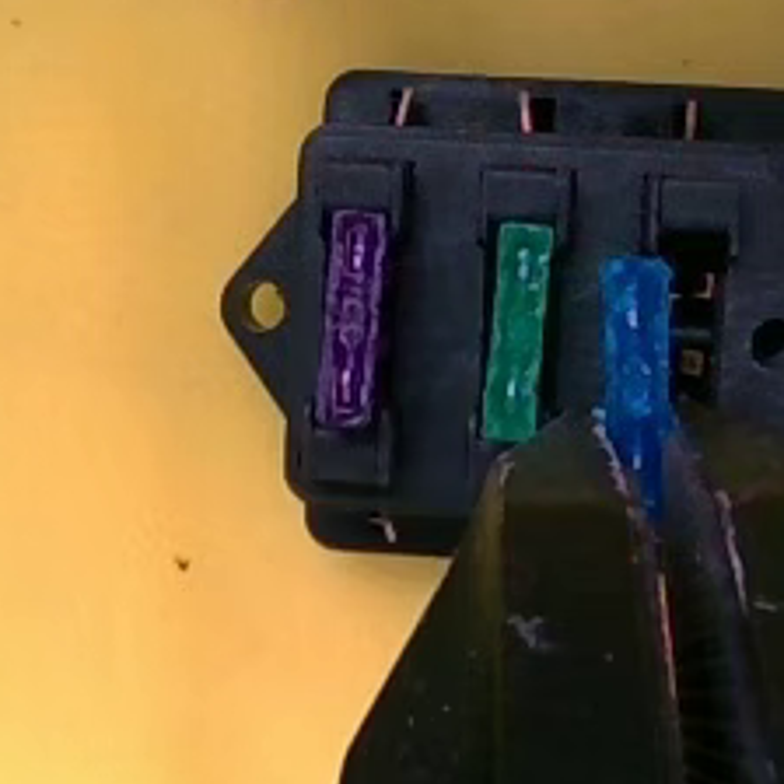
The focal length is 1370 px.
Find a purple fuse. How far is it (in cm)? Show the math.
Pixel: (355, 232)
Opposite edges: (345, 430), (362, 210)
Apparent size = √((362 - 345)² + (430 - 210)²) = 221 px
Physical size ≈ 2.0 cm
Depth = focal length · physical size / apparent size = 1370 · 2.0 / 221 = 12.4 cm
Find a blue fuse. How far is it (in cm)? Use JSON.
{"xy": [635, 285], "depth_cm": 10.2}
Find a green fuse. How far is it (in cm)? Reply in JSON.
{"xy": [526, 243], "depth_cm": 12.1}
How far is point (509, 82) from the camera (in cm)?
13.5
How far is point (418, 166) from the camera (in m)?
0.123
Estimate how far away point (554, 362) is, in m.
0.123
